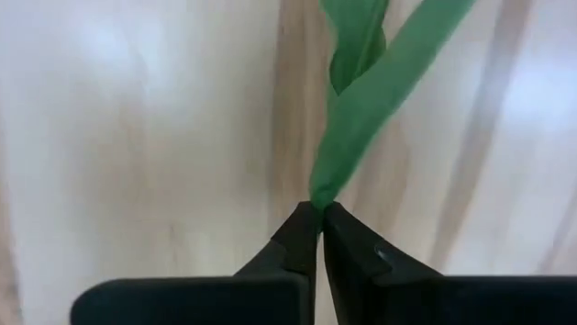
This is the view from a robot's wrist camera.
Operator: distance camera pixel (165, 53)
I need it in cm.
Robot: about 11.0 centimeters
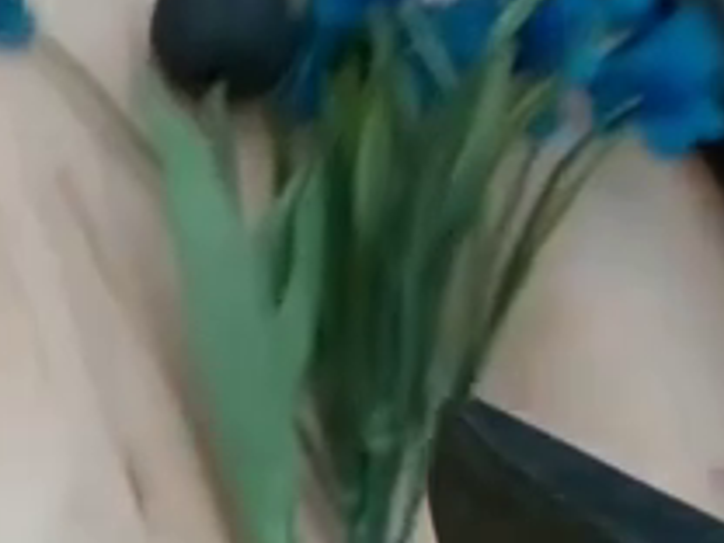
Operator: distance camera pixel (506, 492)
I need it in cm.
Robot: about 9.6 centimeters
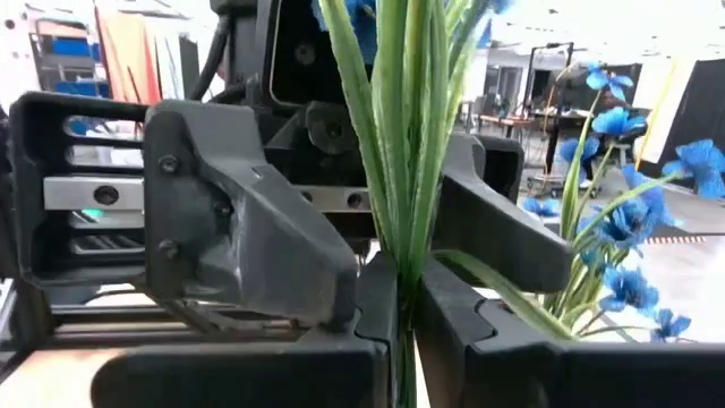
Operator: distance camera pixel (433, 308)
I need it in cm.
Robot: about 8.0 centimeters
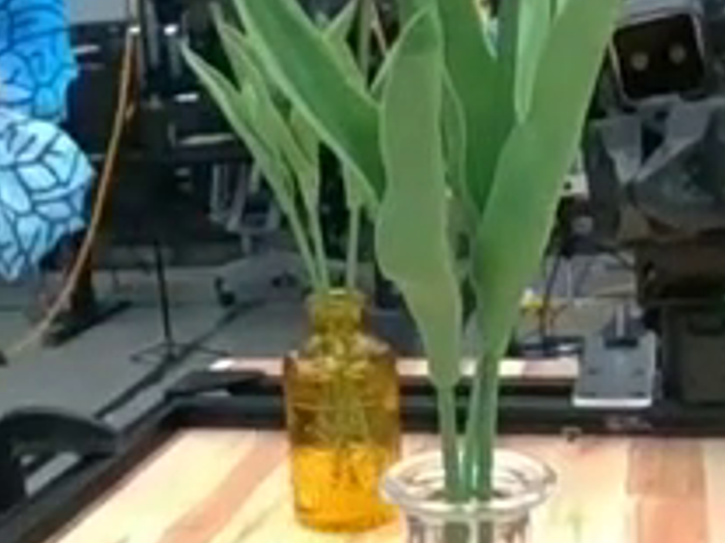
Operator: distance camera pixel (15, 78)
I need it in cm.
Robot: about 10.2 centimeters
